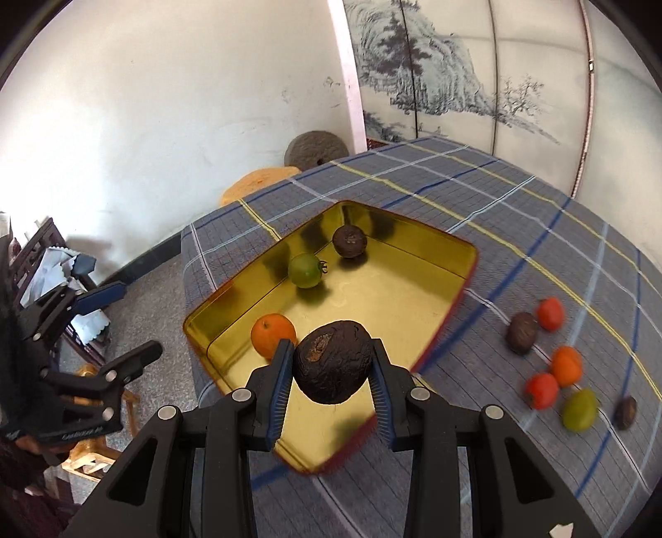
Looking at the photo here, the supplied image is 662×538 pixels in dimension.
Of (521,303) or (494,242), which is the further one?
(494,242)

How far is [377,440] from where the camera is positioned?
159 mm

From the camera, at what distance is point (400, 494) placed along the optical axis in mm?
126

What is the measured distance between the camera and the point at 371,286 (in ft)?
0.866

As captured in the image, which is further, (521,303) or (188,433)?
(521,303)

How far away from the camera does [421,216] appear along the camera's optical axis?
338 mm

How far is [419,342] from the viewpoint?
211mm

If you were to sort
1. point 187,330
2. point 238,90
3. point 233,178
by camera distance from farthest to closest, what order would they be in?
1. point 233,178
2. point 238,90
3. point 187,330

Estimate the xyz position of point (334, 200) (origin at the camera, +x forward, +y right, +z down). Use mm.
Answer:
(398, 9, -131)

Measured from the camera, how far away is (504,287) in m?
0.231

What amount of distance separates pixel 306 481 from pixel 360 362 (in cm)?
12.4

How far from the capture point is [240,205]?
45.3 centimetres

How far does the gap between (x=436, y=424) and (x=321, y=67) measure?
73.66 inches

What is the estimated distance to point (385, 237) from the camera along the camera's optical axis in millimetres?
295

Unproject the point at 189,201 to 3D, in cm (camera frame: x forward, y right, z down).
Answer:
(142.0, -90.5, -51.4)

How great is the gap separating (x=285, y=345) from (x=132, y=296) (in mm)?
1830

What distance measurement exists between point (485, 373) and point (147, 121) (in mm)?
1727
